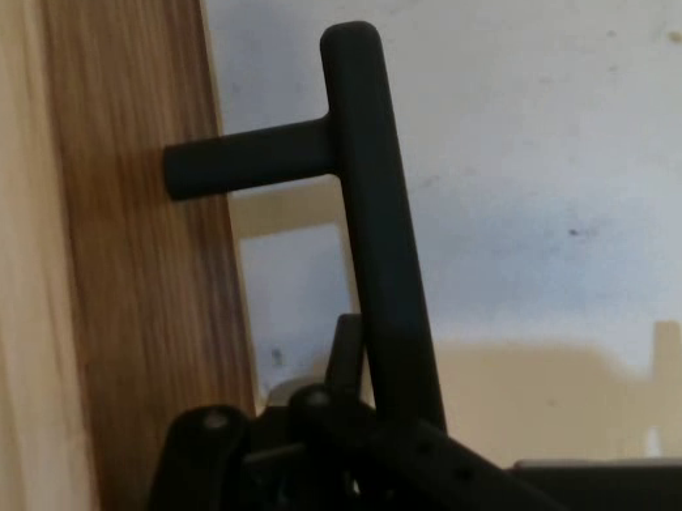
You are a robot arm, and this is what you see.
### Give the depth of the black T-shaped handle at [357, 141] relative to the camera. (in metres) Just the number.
0.181

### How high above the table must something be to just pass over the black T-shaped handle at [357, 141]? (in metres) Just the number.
0.069

